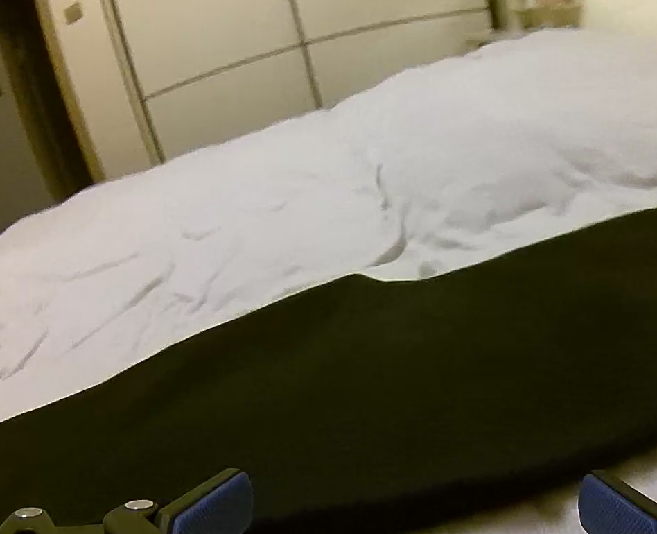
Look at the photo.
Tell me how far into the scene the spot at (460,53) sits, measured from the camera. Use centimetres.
About 215.5 centimetres.
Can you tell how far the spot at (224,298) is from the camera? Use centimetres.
About 58.9 centimetres.
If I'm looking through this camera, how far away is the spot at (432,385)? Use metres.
About 0.303 metres.
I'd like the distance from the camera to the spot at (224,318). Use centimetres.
About 55.2 centimetres.
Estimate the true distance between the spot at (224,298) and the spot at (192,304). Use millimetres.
About 45 millimetres.
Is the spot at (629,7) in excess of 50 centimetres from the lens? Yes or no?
Yes.
